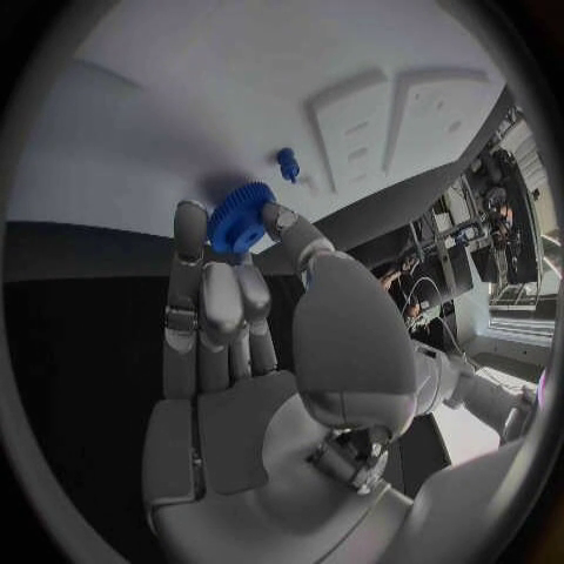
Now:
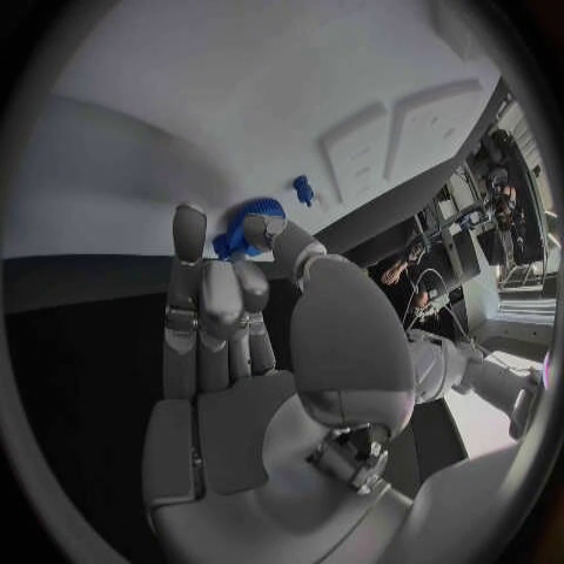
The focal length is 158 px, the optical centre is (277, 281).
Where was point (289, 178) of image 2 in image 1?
[273, 149]
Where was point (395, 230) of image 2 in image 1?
[389, 238]
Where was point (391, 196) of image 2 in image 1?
[388, 196]
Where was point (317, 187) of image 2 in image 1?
[306, 166]
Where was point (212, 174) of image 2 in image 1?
[180, 133]
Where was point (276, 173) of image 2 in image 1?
[257, 140]
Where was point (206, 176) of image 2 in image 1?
[173, 135]
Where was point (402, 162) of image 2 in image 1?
[402, 153]
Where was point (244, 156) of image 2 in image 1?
[217, 113]
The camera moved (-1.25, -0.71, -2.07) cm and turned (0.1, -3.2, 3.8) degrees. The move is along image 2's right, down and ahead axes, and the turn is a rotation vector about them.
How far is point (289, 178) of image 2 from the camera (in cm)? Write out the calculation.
Match in image 1: (273, 149)
Lens distortion: too large to triangulate
Estimated depth ~ 11.7 cm
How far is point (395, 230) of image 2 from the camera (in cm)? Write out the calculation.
Match in image 1: (389, 238)
Lens distortion: too large to triangulate
Estimated depth ~ 103.6 cm
